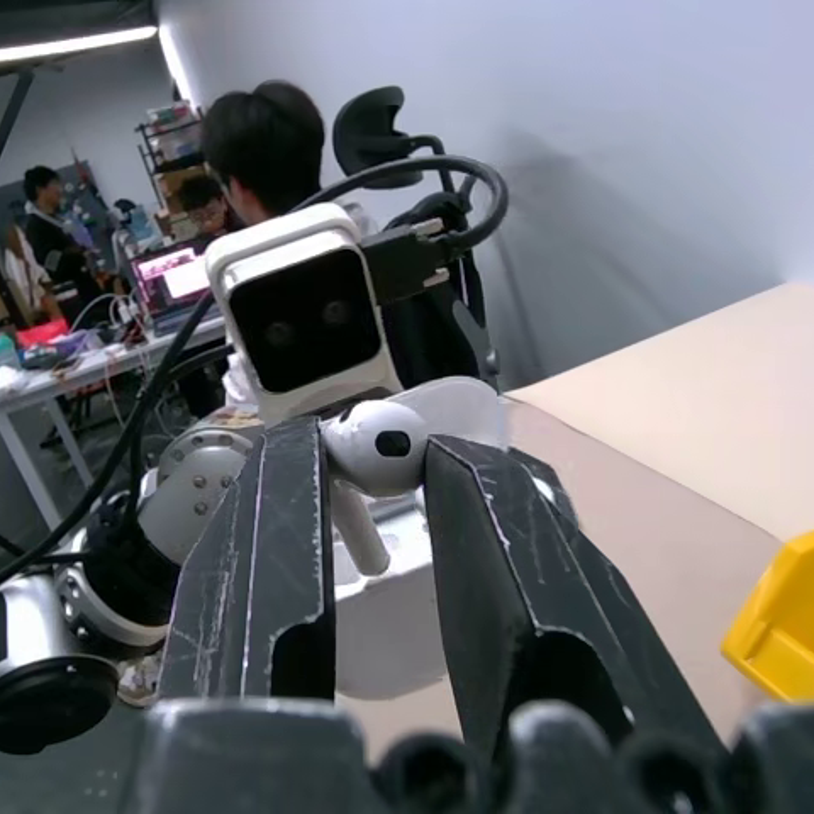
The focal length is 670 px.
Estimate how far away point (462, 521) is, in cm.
7.9
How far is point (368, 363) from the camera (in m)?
0.20
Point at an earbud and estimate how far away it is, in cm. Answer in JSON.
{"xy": [377, 440], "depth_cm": 10.1}
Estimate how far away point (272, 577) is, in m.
0.06
